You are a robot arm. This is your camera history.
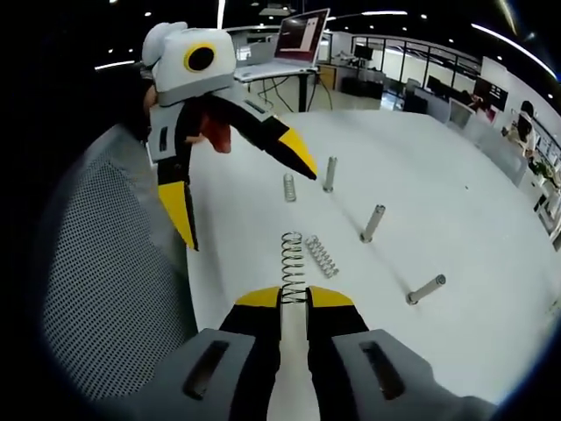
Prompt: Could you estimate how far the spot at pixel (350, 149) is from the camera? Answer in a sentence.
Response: The scene depth at the spot at pixel (350, 149) is 38.6 centimetres.

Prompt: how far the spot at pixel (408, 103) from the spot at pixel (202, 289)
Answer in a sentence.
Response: distance from the spot at pixel (408, 103) to the spot at pixel (202, 289) is roughly 473.9 centimetres

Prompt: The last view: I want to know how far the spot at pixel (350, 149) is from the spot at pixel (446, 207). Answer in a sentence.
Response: The spot at pixel (350, 149) and the spot at pixel (446, 207) sit about 24.3 centimetres from each other.

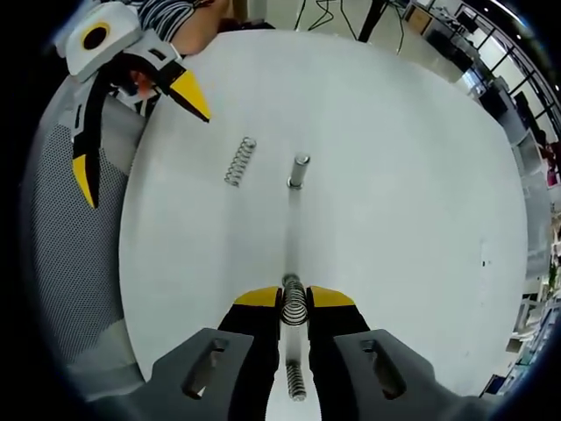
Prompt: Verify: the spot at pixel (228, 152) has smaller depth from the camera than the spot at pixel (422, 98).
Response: Yes.

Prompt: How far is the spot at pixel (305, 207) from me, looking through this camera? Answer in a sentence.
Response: Looking through the camera, the spot at pixel (305, 207) is about 18.1 centimetres away.

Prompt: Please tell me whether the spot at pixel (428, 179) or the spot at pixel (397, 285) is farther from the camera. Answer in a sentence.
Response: Ranking the spot at pixel (428, 179) and the spot at pixel (397, 285) by depth, the farther comes out as the spot at pixel (428, 179).

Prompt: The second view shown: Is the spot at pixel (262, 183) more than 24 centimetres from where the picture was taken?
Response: No.

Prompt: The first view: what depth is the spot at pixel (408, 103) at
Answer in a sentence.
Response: The distance between the lens and the spot at pixel (408, 103) is 306.1 centimetres.

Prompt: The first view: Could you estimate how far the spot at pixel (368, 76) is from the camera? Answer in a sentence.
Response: The photo places the spot at pixel (368, 76) at a depth of 355.6 centimetres.

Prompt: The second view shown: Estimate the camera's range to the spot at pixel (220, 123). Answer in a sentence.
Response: The distance from the camera to the spot at pixel (220, 123) comes out to 19.7 centimetres.

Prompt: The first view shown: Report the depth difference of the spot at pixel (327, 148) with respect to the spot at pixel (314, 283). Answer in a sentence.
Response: Along the optical axis, the spot at pixel (327, 148) is offset behind the spot at pixel (314, 283) by 20.1 centimetres.

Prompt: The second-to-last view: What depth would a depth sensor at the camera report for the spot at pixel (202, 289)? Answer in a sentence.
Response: Along the camera's viewing axis, the spot at pixel (202, 289) is 17.6 centimetres out.

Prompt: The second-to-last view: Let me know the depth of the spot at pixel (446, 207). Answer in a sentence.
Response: The spot at pixel (446, 207) lies at roughly 25.9 centimetres from the camera.

